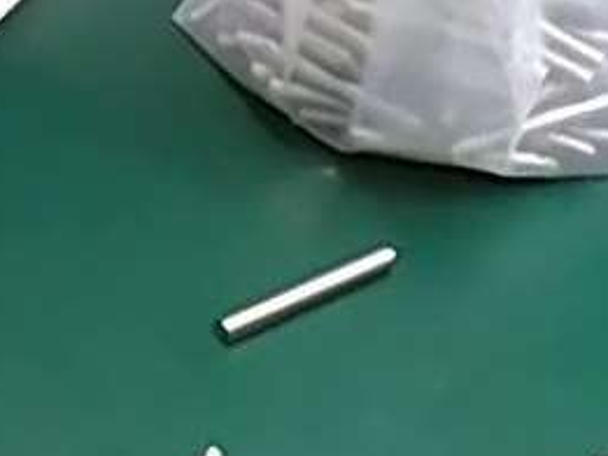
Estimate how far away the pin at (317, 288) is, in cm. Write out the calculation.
Edge pixels: (217, 335), (397, 255)
Physical span ≈ 5.7 cm
Apparent span = √((397 − 217)² + (335 − 255)²) = 197 px
Focal length ≈ 1550 px
Distance from the camera = focal length × physical span / apparent span = 1550 × 5.7 / 197 = 44.8 cm
